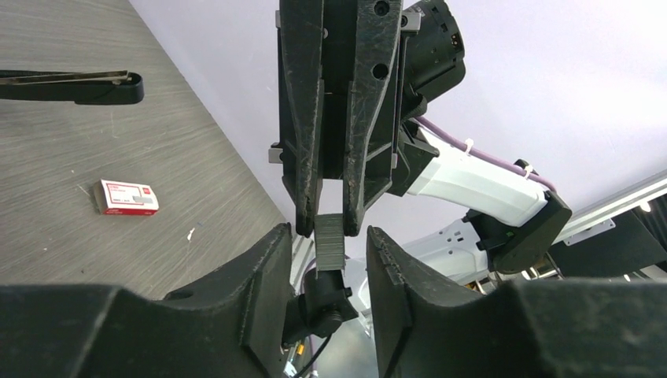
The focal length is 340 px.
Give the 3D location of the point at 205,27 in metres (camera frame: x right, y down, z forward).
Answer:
(-0.263, -0.337, 0.696)

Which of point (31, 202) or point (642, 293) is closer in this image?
point (642, 293)

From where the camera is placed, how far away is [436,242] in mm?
472

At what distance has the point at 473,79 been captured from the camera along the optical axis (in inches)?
25.75

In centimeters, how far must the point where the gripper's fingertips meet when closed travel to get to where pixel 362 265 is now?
36.5

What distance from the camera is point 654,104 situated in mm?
628

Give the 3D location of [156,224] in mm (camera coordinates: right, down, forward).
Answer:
(-233, 43, 446)

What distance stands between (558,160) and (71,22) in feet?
2.905

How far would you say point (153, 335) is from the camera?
1.63 inches

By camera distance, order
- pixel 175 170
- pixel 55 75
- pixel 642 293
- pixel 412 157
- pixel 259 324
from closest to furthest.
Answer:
pixel 642 293, pixel 259 324, pixel 412 157, pixel 55 75, pixel 175 170

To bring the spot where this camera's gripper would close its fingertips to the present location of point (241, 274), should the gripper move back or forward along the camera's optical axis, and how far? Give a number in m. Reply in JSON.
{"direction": "back", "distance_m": 0.062}

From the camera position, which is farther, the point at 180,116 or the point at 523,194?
the point at 180,116

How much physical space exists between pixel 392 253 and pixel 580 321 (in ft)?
0.241

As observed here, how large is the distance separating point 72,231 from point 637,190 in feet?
3.024

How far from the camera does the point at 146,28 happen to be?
2.230 feet

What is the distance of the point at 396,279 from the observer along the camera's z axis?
0.084 metres

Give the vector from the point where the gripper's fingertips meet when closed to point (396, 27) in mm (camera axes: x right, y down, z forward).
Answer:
(33, -97, 14)

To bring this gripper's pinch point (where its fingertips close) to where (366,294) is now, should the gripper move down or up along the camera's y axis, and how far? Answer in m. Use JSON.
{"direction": "down", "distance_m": 0.127}

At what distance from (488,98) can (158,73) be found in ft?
2.077

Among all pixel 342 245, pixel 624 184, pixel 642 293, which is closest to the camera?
pixel 642 293

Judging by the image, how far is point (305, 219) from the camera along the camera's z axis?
13.1 centimetres

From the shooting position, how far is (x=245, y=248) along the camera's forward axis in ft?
1.942

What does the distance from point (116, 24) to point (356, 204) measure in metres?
0.681

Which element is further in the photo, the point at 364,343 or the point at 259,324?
the point at 364,343

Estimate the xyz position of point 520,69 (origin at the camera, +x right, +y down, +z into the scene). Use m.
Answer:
(0.356, -0.231, 0.640)

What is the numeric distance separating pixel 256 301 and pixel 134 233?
1.304ft

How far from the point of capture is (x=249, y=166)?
77.3 cm
